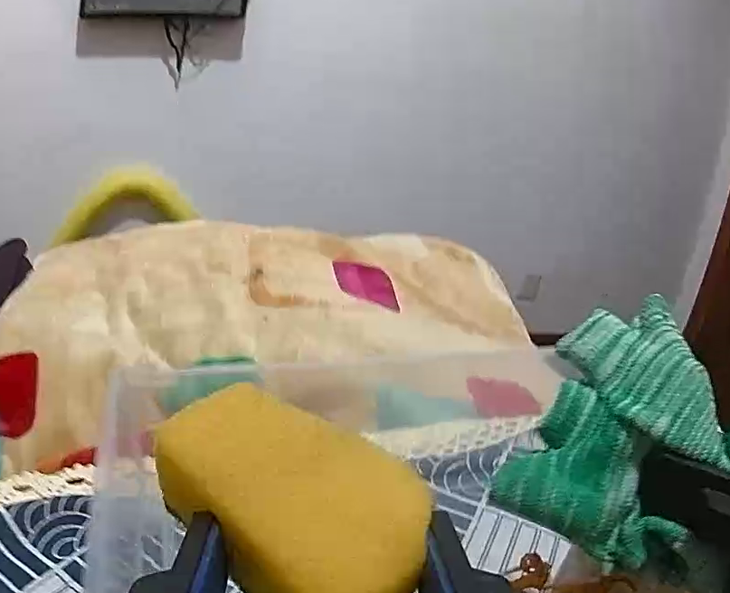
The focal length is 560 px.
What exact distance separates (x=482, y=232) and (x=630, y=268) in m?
0.719

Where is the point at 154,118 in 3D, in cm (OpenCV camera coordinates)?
(-51.3, -46.3, 128.2)

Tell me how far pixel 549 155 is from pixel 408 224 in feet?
1.724

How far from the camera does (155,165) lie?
1333 millimetres

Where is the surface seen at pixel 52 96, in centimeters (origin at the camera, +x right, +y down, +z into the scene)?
(-74.9, -53.0, 116.4)

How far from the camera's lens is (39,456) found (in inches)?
17.14

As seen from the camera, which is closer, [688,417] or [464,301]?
[688,417]

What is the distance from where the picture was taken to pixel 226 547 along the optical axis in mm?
100

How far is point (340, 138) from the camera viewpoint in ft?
4.803

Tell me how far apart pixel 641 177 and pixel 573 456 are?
2.006 metres

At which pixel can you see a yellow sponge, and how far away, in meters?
(298, 508), 0.100 meters

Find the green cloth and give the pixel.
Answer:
(620, 445)

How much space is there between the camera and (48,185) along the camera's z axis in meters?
1.248

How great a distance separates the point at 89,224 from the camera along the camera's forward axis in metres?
1.301

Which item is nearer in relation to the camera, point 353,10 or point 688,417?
point 688,417

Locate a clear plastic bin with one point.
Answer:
(142, 437)

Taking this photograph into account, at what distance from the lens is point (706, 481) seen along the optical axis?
104mm

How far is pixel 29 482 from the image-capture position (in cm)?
23.6

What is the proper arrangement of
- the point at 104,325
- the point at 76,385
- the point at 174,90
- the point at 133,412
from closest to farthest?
the point at 133,412, the point at 76,385, the point at 104,325, the point at 174,90

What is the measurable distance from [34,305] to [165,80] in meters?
0.900
